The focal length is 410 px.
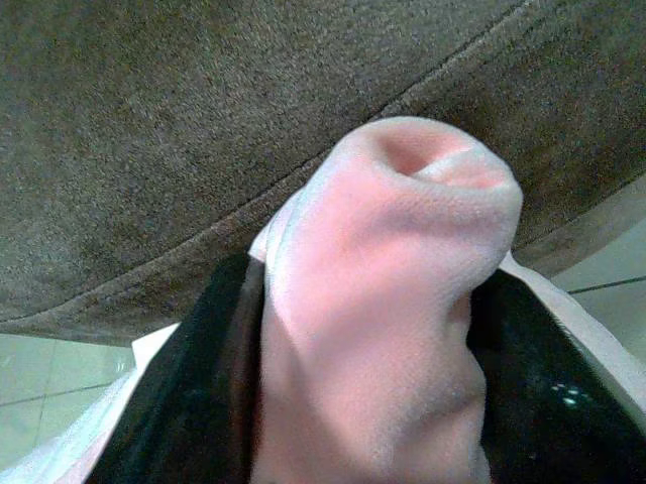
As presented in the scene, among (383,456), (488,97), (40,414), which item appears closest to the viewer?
(383,456)

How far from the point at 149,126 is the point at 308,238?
57mm

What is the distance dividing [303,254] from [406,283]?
0.018 m

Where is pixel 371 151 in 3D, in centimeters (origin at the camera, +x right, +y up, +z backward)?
(0.9, 1.6, -7.4)

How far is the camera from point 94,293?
5.55 inches

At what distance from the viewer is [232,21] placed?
0.087 meters

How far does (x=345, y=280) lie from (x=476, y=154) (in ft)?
0.114

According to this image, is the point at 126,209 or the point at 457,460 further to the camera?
the point at 126,209

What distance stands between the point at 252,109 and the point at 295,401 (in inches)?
2.51

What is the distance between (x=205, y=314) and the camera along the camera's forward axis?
0.226 ft

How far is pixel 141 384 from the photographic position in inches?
2.47

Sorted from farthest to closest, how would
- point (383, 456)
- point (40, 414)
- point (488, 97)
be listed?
point (40, 414)
point (488, 97)
point (383, 456)

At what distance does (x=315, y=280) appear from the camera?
2.70 inches

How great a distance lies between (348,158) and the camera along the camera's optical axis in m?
0.075

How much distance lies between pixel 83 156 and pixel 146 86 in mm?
27

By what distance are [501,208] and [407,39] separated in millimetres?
42

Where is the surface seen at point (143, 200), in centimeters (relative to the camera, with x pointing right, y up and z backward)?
(-4.9, 1.1, -11.1)

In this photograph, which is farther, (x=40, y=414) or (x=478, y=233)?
(x=40, y=414)

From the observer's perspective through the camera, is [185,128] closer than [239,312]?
No

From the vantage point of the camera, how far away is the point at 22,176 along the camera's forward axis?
11.2cm

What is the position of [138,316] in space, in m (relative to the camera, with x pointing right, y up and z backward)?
(-0.070, -0.029, -0.155)

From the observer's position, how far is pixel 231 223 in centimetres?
11.7

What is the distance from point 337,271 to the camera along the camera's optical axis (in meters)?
0.067
